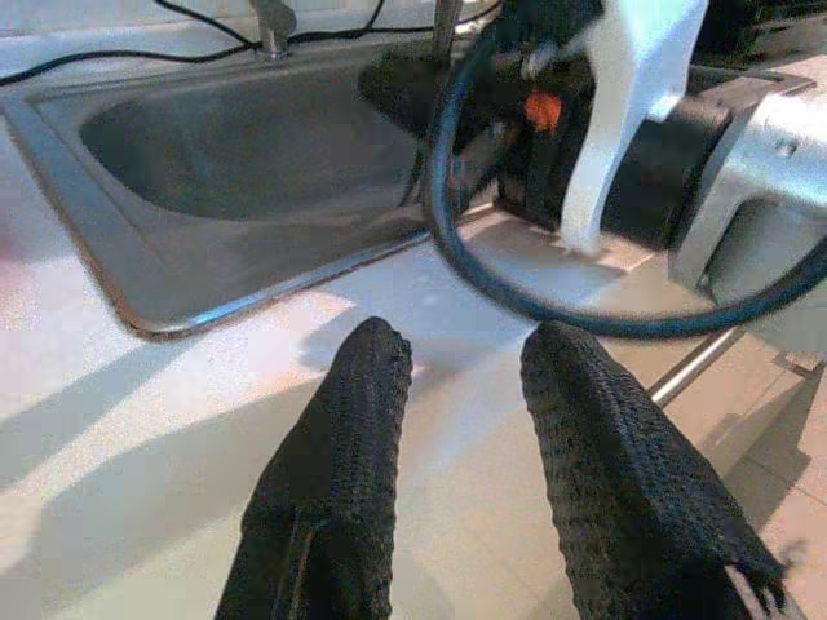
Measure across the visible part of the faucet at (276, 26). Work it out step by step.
Physical span ~ 3.8 cm
Endpoints: (260, 30), (297, 21)
Span in the image = sqrt((297 - 260)**2 + (30 - 21)**2) = 38 px
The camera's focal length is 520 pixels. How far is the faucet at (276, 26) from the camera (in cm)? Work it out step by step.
Depth = focal length * physical span / span in the image = 520 * 3.8 / 38 = 52.0 cm
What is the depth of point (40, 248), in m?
0.21
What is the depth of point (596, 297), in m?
0.19
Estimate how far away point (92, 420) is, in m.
0.14
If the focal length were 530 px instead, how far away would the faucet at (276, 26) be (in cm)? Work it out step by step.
Depth = focal length * physical span / span in the image = 530 * 3.8 / 38 = 53.0 cm
